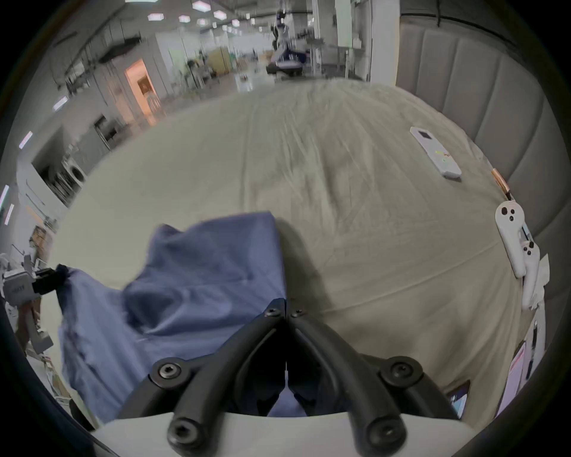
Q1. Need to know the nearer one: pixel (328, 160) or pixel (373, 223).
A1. That's pixel (373, 223).

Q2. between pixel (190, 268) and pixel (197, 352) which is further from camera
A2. Pixel (190, 268), by depth.

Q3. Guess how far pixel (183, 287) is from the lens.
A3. Pixel (183, 287) sits about 146 millimetres away.

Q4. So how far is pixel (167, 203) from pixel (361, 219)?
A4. Estimated: 291 millimetres.

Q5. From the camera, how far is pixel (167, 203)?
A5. Depth: 238 millimetres.

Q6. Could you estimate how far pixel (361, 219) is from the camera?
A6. 172 millimetres.

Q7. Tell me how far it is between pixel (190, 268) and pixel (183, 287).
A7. Somewhere around 22 millimetres.

